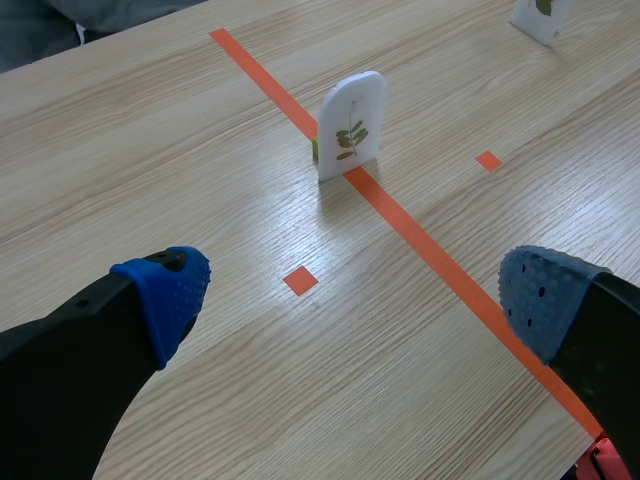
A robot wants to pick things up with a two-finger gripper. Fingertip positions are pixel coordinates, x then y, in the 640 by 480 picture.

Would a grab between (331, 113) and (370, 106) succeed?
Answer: No

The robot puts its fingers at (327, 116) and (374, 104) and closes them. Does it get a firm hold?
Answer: No

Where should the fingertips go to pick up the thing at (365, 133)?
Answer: [[311, 143], [387, 83]]

